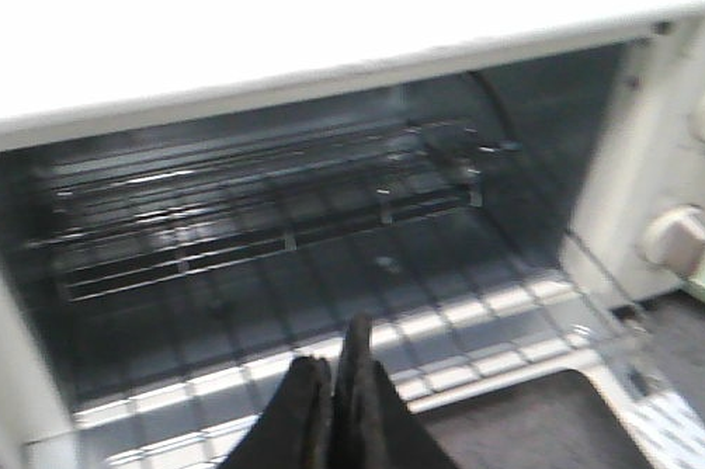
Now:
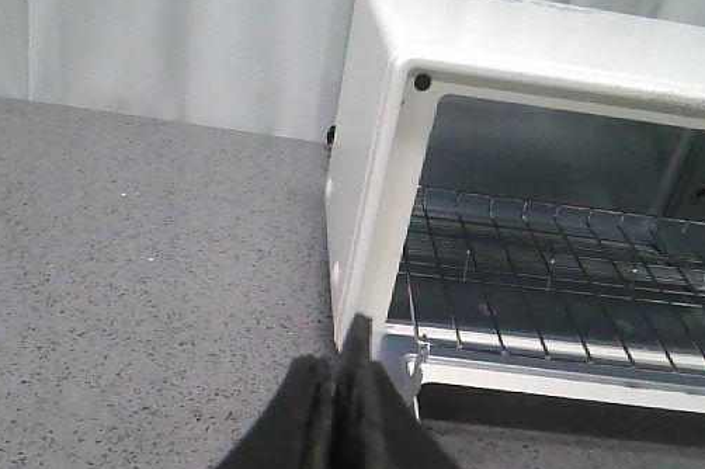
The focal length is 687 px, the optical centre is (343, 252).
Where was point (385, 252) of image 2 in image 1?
out of view
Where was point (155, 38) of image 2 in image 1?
out of view
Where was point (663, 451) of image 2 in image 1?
[439, 429]
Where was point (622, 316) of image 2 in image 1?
[379, 252]
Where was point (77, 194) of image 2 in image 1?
out of view
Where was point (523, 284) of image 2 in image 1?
[260, 250]
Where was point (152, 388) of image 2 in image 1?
out of view
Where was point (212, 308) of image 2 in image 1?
out of view
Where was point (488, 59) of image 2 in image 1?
out of view
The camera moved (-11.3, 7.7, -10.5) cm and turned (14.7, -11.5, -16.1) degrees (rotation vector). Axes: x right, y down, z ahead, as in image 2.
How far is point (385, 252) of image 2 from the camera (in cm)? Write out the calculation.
Match in image 1: out of view, so can't triangulate
Estimated depth ≈ 36.2 cm
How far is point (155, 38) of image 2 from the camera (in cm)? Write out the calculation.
Match in image 1: out of view, so can't triangulate
Estimated depth ≈ 68.6 cm
